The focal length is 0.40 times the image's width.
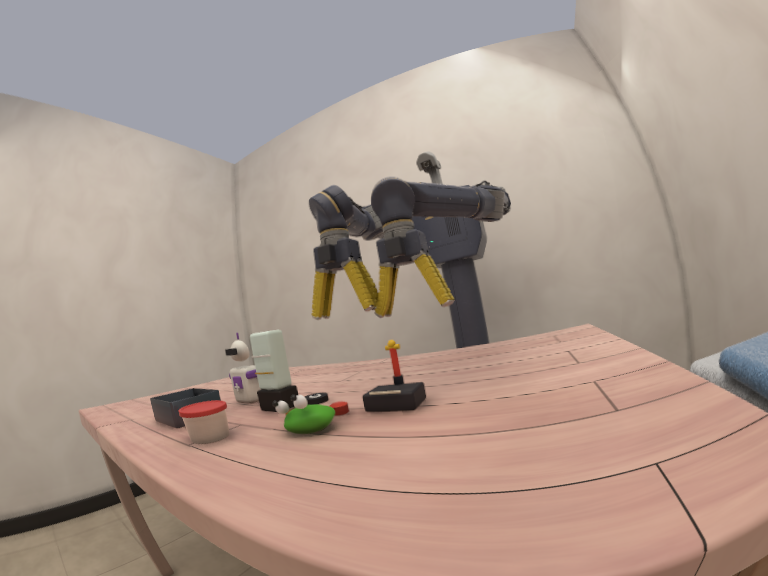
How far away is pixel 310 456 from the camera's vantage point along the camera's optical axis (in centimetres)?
35.3

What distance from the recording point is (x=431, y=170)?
4.338 ft

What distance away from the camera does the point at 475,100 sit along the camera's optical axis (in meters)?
1.653

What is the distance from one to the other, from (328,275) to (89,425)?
2.745ft

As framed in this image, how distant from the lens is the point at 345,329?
6.636ft

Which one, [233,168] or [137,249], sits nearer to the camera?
[137,249]

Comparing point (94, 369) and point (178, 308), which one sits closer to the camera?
point (94, 369)

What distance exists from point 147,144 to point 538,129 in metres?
2.811

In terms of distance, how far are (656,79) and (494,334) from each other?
168.8 cm

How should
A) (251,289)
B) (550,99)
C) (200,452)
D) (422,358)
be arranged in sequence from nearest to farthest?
(200,452) → (422,358) → (550,99) → (251,289)

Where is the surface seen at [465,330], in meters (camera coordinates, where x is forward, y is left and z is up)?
(1.231, -0.341, -0.178)

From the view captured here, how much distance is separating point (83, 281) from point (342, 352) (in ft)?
5.983

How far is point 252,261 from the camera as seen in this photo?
2419 millimetres

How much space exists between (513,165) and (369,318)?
130.7 cm

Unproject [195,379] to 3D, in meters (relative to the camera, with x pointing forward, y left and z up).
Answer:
(1.862, 1.382, -0.671)

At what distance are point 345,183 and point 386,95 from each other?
74.3 cm

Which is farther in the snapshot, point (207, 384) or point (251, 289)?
point (251, 289)

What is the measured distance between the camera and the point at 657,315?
1212 mm

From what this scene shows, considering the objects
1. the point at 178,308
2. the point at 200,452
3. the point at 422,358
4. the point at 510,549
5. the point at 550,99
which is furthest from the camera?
the point at 178,308

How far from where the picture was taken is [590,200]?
138.8cm

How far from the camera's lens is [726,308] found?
2.431 ft

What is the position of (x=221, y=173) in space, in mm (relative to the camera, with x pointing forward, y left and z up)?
(2427, 1523, 1073)

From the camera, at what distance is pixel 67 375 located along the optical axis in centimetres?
100.0
